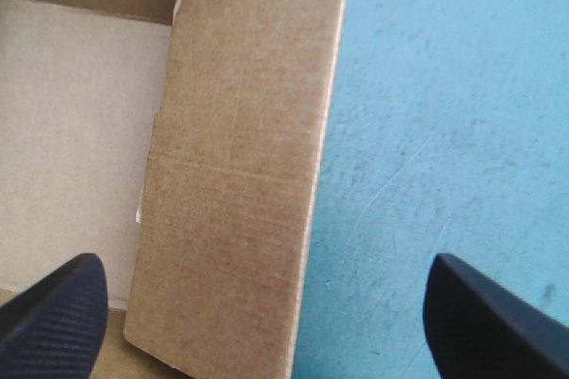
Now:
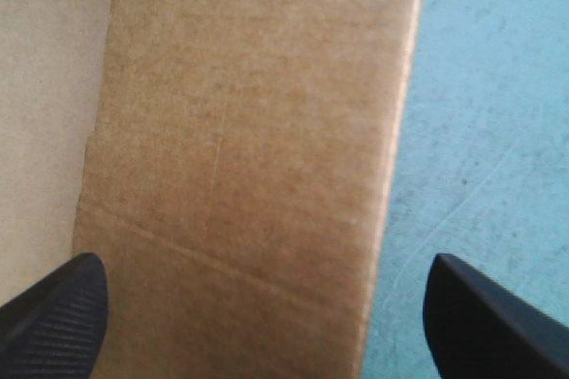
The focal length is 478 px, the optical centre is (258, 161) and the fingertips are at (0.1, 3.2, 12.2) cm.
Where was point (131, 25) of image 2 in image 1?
[184, 42]
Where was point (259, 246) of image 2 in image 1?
[260, 155]
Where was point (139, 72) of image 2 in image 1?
[189, 69]
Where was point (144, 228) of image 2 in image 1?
[192, 161]
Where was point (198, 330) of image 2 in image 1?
[224, 211]
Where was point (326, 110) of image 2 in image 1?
[295, 75]
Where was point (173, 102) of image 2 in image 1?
[210, 84]
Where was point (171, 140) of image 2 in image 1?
[208, 106]
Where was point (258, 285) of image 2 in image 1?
[259, 177]
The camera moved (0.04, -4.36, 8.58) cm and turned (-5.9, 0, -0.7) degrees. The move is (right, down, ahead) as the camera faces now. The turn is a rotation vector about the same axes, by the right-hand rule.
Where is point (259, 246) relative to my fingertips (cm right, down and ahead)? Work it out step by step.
Match in image 1: (260, 155)
Lens distortion: small
Without the rotation = (260, 155) rotated by (5.9, 0, 0.7) degrees = (260, 106)
Parallax in y = 106 − 246 = -140 px
Pixels from centre = 106 − 161 = -55 px
Depth = (focal length × move down − pixels from centre × move ahead) ÷ parallax = (478 × (-4.36) − (-55) × 8.58) ÷ (-140) = (-2084.08 − (-471.9)) ÷ (-140) = -1612.18 ÷ (-140) = 11.5 cm
Right of the camera = (x − centre x) × depth ÷ focal length = (259 − 258) × 11.5 ÷ 478 = 0.0 cm
Down from the camera = (y − centre y) × depth ÷ focal length = (246 − 161) × 11.5 ÷ 478 = 2.0 cm
Offset = (right, down, depth) − fingertips = (0.0, 2.0, 11.5) − (0.1, 3.2, 12.2) = (-0.1, -1.2, -0.7) cm
Between the fingers? maybe
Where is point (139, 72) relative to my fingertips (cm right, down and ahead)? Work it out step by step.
Match in image 1: (189, 69)
Lens distortion: small
Without the rotation = (189, 69) rotated by (5.9, 0, 0.7) degrees = (189, 16)
Parallax in y = 16 − 72 = -56 px
Pixels from centre = 16 − 161 = -145 px
Depth = (focal length × move down − pixels from centre × move ahead) ÷ parallax = (478 × (-4.36) − (-145) × 8.58) ÷ (-56) = (-2084.08 − (-1244.1)) ÷ (-56) = -839.98 ÷ (-56) = 15.0 cm
Right of the camera = (x − centre x) × depth ÷ focal length = (139 − 258) × 15.0 ÷ 478 = -3.7 cm
Down from the camera = (y − centre y) × depth ÷ focal length = (72 − 161) × 15.0 ÷ 478 = -2.8 cm
Offset = (right, down, depth) − fingertips = (-3.7, -2.8, 15.0) − (0.1, 3.2, 12.2) = (-3.8, -6.0, 2.8) cm
Between the fingers? no
